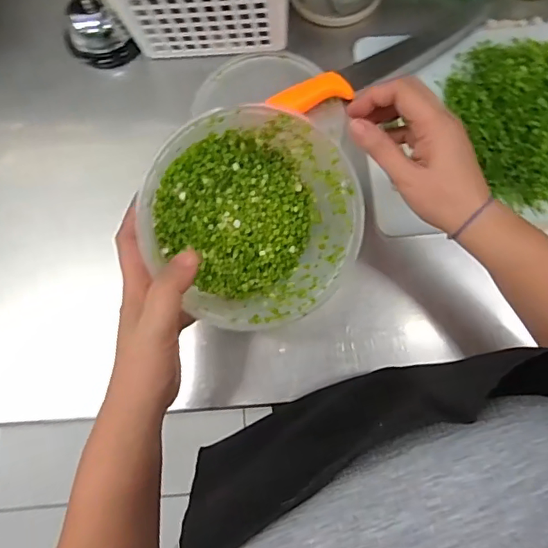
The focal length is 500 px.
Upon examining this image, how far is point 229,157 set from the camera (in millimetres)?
385

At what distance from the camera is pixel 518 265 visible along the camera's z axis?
1.062 ft

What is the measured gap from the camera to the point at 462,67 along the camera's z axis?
1.594ft

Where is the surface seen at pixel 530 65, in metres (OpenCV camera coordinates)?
(0.248, -0.202, 0.448)

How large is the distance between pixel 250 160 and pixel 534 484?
28.7 cm

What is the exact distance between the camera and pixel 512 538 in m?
0.180

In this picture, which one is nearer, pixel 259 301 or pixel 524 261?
pixel 524 261

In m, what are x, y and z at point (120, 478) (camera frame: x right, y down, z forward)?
(-0.089, 0.119, 0.321)

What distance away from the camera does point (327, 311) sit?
1.562ft

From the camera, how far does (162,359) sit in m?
0.316

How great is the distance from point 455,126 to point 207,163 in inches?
7.15

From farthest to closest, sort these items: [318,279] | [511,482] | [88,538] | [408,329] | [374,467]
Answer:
[408,329]
[318,279]
[88,538]
[374,467]
[511,482]

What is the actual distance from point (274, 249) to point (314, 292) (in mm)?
65

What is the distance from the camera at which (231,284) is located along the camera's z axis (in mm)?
397

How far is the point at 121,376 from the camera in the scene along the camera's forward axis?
0.325 m

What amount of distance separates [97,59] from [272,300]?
0.352m

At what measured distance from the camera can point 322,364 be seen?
46.4cm

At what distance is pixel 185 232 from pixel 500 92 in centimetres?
32.3

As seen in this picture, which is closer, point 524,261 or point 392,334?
point 524,261

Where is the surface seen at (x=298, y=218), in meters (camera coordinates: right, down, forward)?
(0.021, -0.047, 0.407)

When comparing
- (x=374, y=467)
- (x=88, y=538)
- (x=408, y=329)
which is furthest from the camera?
(x=408, y=329)

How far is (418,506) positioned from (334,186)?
22.6cm

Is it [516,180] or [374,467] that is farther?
[516,180]
